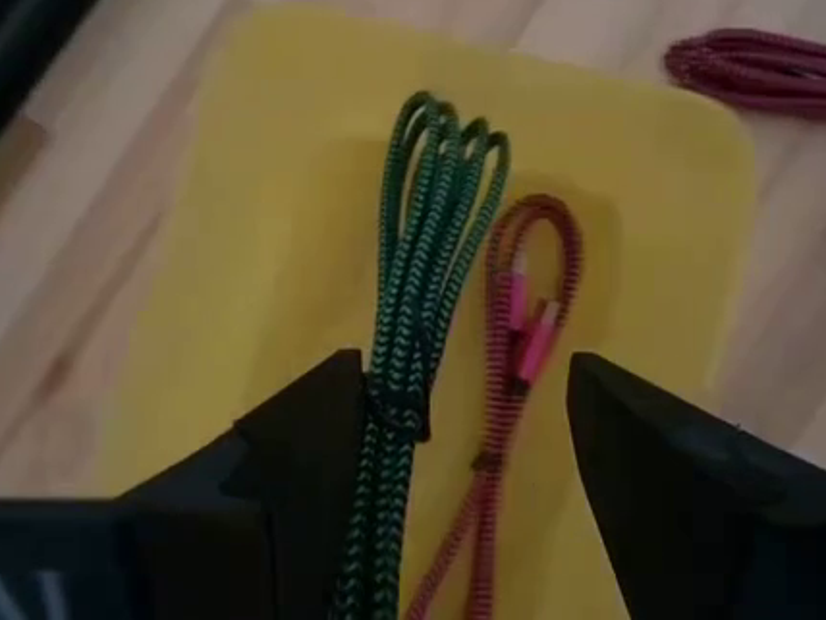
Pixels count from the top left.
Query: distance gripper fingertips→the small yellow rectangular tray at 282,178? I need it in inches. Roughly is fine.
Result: 5 inches
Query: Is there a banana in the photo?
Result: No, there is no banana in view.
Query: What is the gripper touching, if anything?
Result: The left finger appears to be against the bundled green cord, but the jaws are open and not gripping it.
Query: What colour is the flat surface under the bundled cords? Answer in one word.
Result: Yellow
